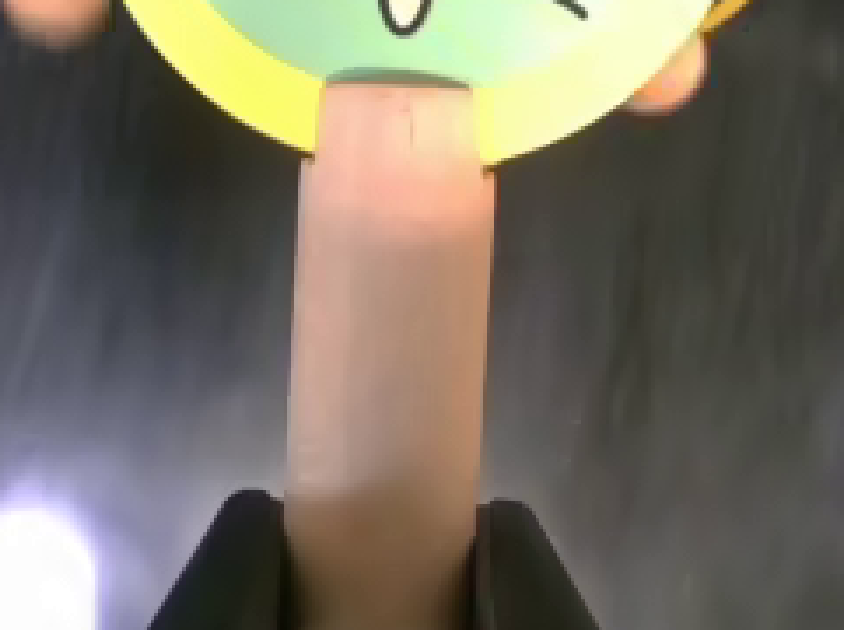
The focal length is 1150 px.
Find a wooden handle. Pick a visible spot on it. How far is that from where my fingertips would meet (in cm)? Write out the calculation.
Where the fingertips would meet: pixel (379, 520), depth ~ 9.9 cm
Wooden handle: pixel (393, 211), depth ~ 7.6 cm
Forward = object depth - fingertip depth = 7.6 - 9.9 = -2.3 cm
Right of the fingertips ~ 0.1 cm
Down from the fingertips ~ -2.8 cm
Distance = sqrt(forward**2 + right**2 + down**2) = sqrt((-2.3)**2 + 0.1**2 + (-2.8)**2) = 3.6 cm
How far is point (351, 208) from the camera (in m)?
0.08
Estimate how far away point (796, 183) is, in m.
0.27
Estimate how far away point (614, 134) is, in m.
0.26
